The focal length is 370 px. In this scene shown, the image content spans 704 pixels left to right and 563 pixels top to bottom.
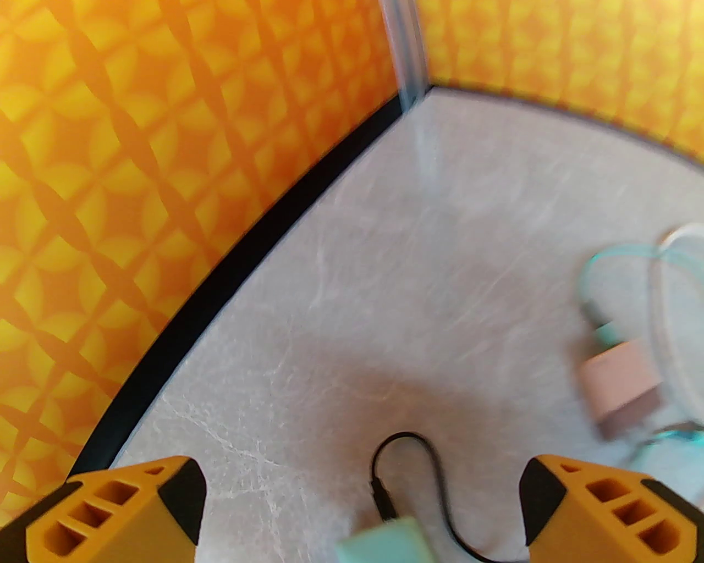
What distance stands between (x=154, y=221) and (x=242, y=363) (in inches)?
5.06

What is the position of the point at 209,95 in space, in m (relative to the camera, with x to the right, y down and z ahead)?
(-0.112, -0.157, 0.242)

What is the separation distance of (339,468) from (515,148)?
1.026 ft

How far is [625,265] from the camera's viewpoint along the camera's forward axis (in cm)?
21.0

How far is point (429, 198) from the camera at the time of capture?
291 mm

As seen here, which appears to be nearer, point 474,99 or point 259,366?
point 259,366

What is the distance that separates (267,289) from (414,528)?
0.197 meters

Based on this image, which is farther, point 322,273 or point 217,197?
point 217,197

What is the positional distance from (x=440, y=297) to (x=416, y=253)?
0.137 feet

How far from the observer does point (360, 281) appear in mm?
259

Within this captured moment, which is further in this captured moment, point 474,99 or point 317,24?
point 474,99

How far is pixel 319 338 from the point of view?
0.240 m

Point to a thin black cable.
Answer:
(440, 475)

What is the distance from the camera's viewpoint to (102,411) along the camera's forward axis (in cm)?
24.8

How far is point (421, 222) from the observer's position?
0.909ft

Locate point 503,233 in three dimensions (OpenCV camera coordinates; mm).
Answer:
(112, -45, 253)

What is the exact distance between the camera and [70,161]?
0.171 m

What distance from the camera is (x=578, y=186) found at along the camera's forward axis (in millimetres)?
263
